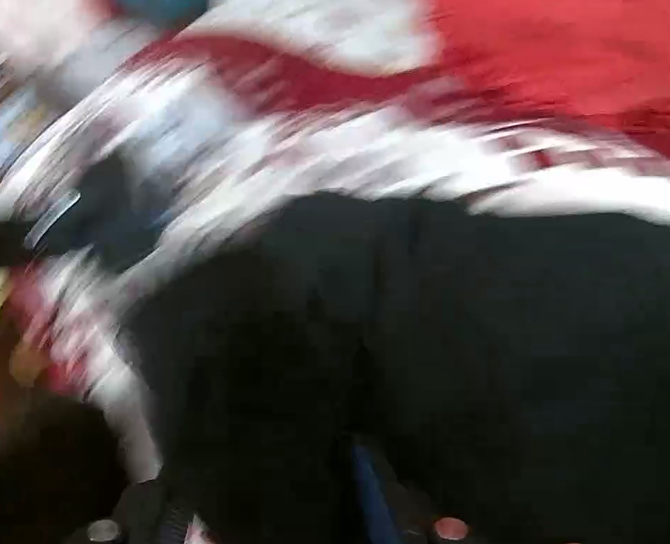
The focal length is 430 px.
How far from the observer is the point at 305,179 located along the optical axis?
1.020 ft

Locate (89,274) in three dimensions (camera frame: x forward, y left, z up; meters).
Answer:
(0.409, 0.257, 0.004)

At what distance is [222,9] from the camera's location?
74.0 cm

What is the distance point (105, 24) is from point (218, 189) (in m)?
0.832

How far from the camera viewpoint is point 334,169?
0.311 metres

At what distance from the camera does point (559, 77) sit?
27.0 cm

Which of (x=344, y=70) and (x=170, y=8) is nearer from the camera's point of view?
(x=344, y=70)

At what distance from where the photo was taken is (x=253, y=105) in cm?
49.2

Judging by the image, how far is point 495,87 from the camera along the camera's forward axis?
31.4cm

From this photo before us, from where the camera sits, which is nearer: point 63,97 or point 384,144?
point 384,144

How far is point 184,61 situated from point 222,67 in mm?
76

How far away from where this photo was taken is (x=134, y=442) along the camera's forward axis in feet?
0.799

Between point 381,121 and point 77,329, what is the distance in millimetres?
338

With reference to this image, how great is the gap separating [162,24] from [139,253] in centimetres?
87.3

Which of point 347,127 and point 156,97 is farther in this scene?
point 156,97

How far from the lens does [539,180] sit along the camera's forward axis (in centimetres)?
22.9

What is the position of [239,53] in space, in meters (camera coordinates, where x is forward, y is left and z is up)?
(0.512, 0.112, 0.292)

